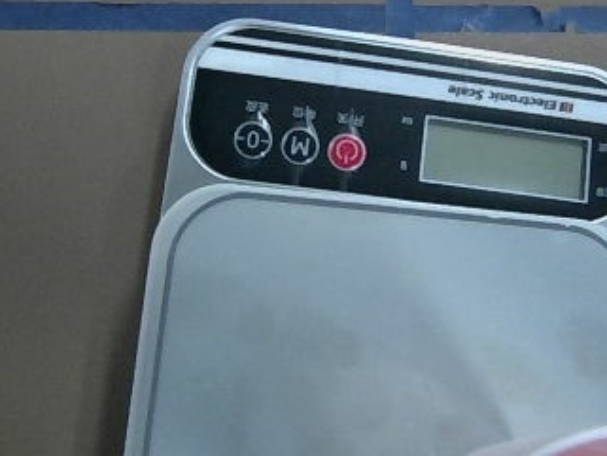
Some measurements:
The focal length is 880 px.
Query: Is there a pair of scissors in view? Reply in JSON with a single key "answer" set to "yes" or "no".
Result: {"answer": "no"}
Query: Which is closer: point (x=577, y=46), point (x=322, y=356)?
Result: The nearer to the camera, of point (x=577, y=46) and point (x=322, y=356), is point (x=322, y=356).
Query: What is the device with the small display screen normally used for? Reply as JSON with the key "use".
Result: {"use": "weighing things"}
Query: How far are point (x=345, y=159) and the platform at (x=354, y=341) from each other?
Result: distance from point (x=345, y=159) to the platform at (x=354, y=341) is roughly 5.7 centimetres
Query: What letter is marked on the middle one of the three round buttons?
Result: The letter M
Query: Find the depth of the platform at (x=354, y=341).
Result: As far as I can tell, the platform at (x=354, y=341) is 25.7 centimetres from the camera.
